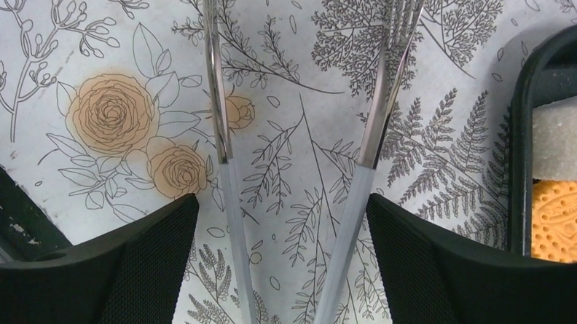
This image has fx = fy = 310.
(1) From the camera's view, which side of the gripper, left or right, is opposite the side the orange cookie at x=563, y=198 is on?
Solution: Left
(2) Suppose the picture is shown in a mirror. Does the orange cookie at x=563, y=198 then appear on the left?
Solution: Yes
